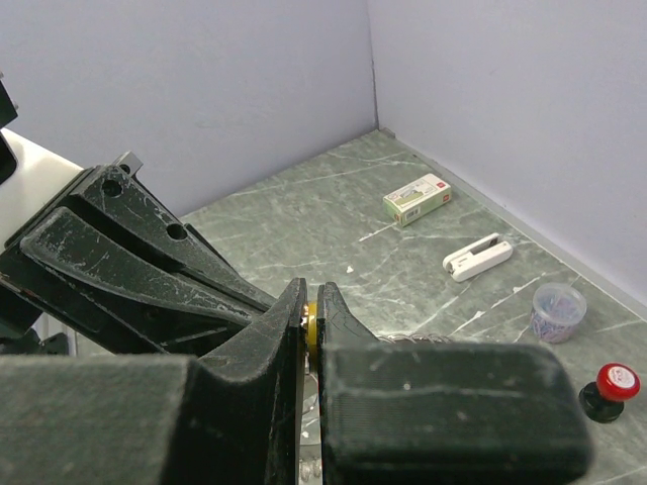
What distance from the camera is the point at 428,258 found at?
64.3 centimetres

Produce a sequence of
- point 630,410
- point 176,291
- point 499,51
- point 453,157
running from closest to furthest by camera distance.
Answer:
point 176,291 → point 630,410 → point 499,51 → point 453,157

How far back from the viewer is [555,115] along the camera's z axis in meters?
0.537

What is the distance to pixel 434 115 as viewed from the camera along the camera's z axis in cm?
76.2

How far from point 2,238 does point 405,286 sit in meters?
0.521

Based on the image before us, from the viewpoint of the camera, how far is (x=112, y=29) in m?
0.593

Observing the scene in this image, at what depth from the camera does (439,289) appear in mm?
599

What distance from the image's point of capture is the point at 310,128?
87.4 cm

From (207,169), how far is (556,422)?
2.727 feet

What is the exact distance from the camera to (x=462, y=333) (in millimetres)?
542

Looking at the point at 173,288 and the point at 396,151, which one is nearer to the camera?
the point at 173,288

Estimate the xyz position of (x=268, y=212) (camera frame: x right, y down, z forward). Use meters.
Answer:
(-0.123, -0.053, 0.780)

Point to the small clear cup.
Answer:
(558, 312)

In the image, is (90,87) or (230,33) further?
(230,33)

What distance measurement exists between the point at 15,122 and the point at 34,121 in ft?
0.079

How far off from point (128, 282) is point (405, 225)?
580 mm

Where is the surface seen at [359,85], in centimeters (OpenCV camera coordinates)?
(6.2, -33.9, 87.2)

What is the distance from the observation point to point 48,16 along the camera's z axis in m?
0.548
